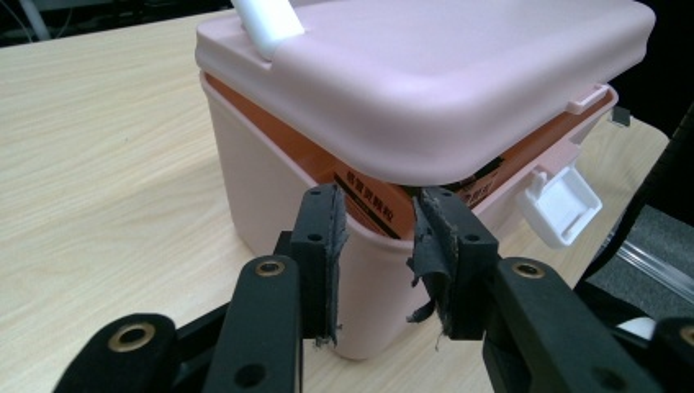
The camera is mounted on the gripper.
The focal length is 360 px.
Taking point (536, 298) as the reference, how far behind it is point (2, 241) in depth, in cm? Roughly is fine. Format: JSON Answer: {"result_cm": 18}
What's the depth to the lid seen at (442, 74), in cm? Roughly is fine. Format: JSON Answer: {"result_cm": 12}
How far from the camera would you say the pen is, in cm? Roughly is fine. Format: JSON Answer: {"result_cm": null}
The box seen at (270, 187) is how far from point (526, 112), in cm? Roughly is fine. Format: JSON Answer: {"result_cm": 12}
Give a pixel on the white latch, and its distance along the optical axis in cm. Format: JSON Answer: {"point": [562, 203], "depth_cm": 18}
